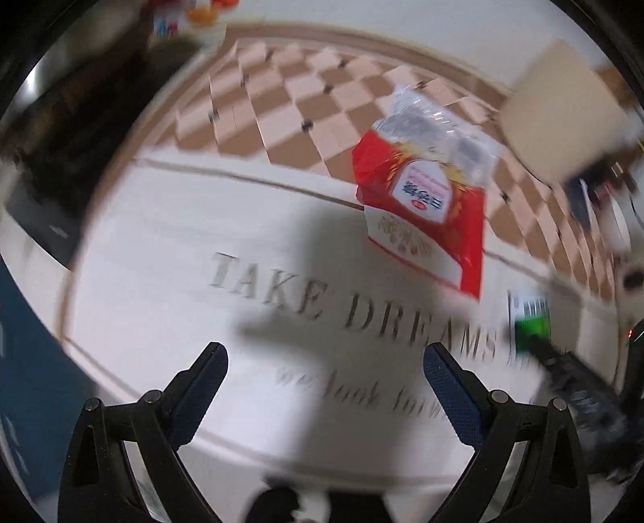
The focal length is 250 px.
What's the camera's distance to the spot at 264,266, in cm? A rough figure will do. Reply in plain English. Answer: Approximately 18 centimetres.
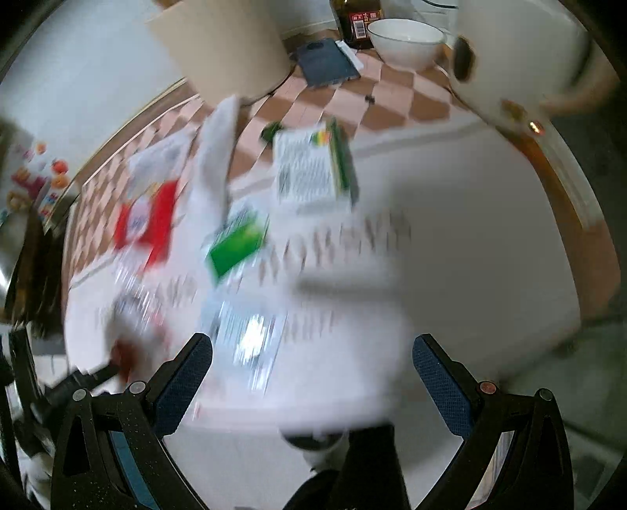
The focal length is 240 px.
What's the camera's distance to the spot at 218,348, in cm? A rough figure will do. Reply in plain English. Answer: Approximately 23 centimetres.
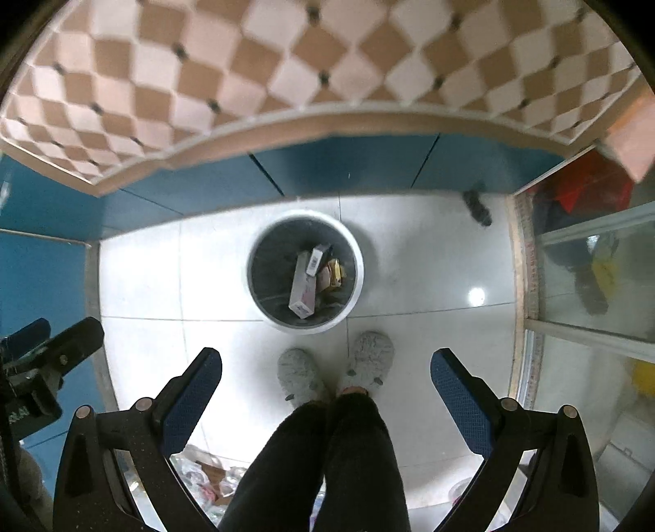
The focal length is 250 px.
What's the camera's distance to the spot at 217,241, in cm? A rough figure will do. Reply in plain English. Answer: Approximately 81 centimetres.
